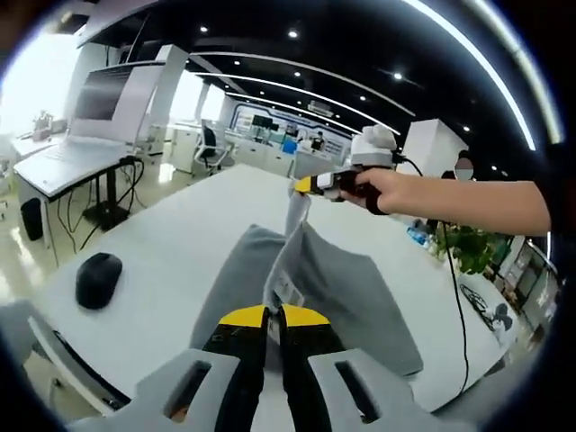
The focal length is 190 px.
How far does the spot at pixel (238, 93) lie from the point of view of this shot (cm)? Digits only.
527.1
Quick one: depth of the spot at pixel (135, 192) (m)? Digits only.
1.834
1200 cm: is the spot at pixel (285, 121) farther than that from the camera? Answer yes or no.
no
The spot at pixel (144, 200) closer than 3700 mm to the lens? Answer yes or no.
yes
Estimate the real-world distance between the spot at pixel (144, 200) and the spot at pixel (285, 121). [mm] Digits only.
4921
